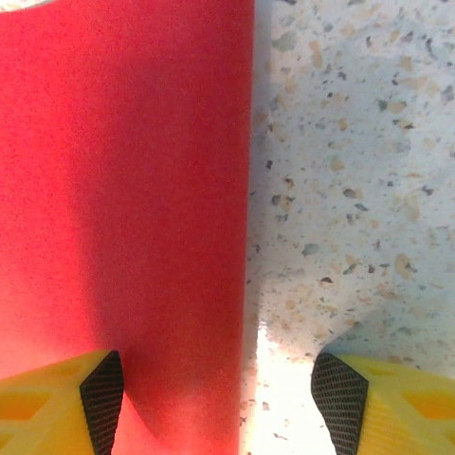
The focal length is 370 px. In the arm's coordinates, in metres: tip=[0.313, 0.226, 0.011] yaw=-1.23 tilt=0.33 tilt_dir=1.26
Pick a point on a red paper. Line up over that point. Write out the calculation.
Red paper: pixel (94, 118)
Going straight down, the gripper lands at: (227, 360)
Error right in the picture ≈ -0.032 m
Error up in the picture ≈ 0.061 m
Picture right, in the arm's axes = (cos(yaw), sin(yaw)) = (cos(-1.23), sin(-1.23)) = (0.334, -0.942)
Picture up, in the arm's axes = (-sin(yaw), cos(yaw)) = (0.942, 0.334)
Move = error right × picture right + error up × picture up = -0.032 × (0.334, -0.942) + 0.061 × (0.942, 0.334) = (0.047, 0.051) m
New position = tip + move = (0.313, 0.226) + (0.047, 0.051) = (0.360, 0.277) m
Distance to move = √(0.047² + 0.051²) = 0.069 m
Lined up before moving (within 0.02 m)? 0.069 ≥ 0.02, so no
